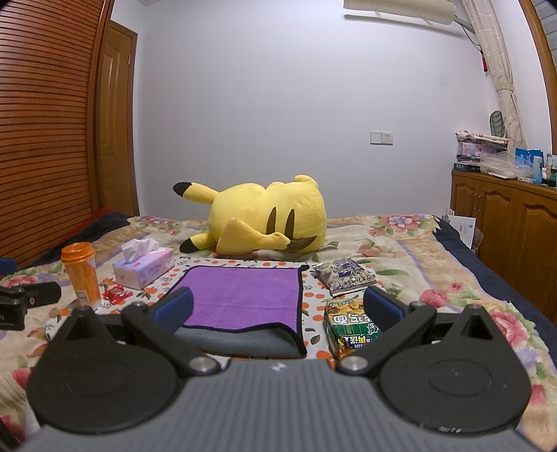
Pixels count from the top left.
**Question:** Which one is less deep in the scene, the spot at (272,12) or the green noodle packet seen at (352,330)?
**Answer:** the green noodle packet seen at (352,330)

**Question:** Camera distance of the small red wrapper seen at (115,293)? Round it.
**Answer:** 49 centimeters

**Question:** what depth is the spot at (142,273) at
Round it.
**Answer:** 54 centimeters

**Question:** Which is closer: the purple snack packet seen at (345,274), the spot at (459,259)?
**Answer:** the purple snack packet seen at (345,274)

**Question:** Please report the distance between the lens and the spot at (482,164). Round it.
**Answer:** 124 centimeters

